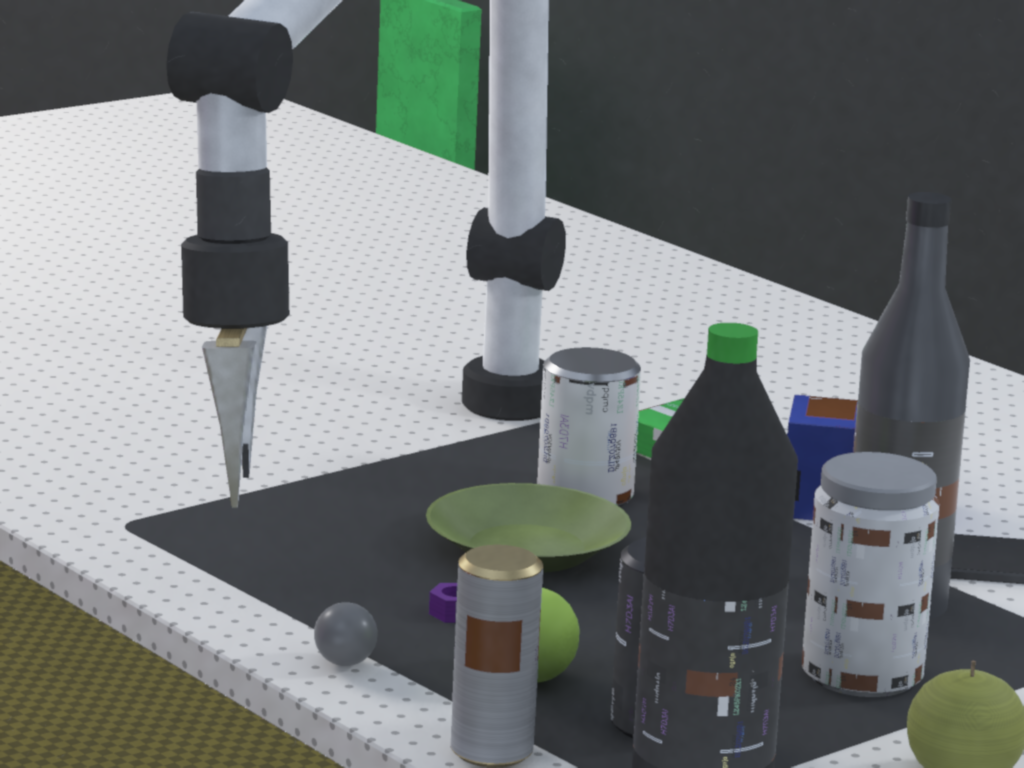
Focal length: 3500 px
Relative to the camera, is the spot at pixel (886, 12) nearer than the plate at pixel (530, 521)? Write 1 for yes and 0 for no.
0
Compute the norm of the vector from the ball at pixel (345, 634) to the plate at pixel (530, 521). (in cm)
32 centimeters or so.
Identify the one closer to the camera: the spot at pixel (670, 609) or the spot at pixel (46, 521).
The nearer one is the spot at pixel (670, 609).
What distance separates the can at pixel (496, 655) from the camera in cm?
219 centimeters or so.
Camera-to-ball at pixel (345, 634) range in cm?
Estimated at 233 centimeters.
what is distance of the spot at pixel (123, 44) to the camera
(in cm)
Somewhere near 542 centimeters.
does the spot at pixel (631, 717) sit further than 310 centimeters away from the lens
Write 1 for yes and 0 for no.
0
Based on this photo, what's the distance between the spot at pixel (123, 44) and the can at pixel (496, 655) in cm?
They're about 336 centimeters apart.
